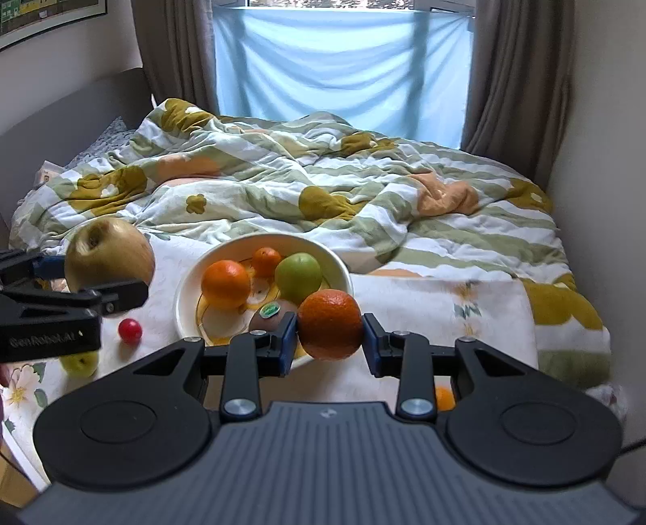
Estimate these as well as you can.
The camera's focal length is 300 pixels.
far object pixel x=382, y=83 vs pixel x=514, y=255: pixel x=382, y=83
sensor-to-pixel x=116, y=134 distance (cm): 109.3
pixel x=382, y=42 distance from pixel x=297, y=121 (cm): 54.4
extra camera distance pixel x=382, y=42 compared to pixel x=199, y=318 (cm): 80.0
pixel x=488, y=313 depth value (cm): 31.5
